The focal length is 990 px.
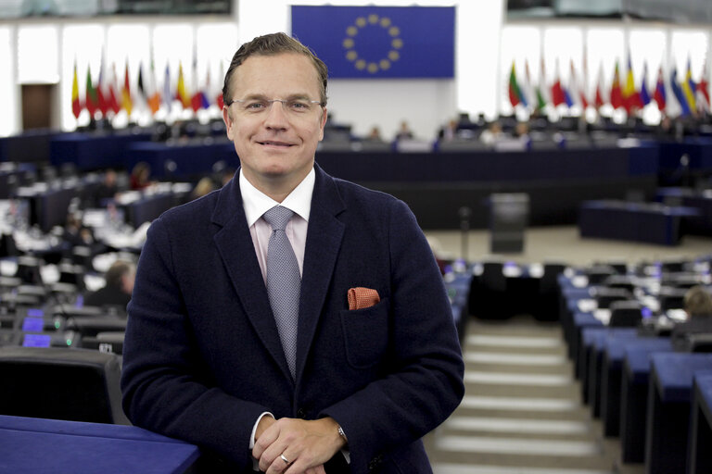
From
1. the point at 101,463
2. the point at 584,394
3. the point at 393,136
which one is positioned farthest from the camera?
the point at 393,136

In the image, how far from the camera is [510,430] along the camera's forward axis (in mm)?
8023

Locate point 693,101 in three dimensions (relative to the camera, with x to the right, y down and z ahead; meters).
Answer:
(9.43, -3.79, 27.53)

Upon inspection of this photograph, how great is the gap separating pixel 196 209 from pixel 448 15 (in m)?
24.7

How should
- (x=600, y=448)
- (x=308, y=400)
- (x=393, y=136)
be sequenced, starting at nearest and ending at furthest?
(x=308, y=400), (x=600, y=448), (x=393, y=136)

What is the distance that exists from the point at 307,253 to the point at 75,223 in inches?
423

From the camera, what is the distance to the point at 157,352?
2.06 m

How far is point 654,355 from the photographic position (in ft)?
16.0

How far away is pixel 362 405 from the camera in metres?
2.01

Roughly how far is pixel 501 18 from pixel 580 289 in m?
20.1

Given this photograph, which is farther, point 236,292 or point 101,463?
point 236,292

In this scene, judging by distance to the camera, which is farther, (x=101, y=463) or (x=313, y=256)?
(x=313, y=256)

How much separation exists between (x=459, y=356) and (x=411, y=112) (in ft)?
87.2

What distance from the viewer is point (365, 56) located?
1034 inches

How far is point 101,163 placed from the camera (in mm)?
22734

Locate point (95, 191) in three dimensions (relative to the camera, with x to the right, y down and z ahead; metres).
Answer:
(-4.38, -0.77, 16.55)

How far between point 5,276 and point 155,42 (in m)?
21.0

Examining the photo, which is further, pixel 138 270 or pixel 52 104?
pixel 52 104

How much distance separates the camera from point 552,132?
979 inches

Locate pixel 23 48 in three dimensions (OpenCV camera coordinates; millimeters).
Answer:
(-10025, -5690, 29750)

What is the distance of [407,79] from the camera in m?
26.9

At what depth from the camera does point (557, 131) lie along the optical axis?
2553 centimetres

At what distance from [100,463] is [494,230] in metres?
15.4
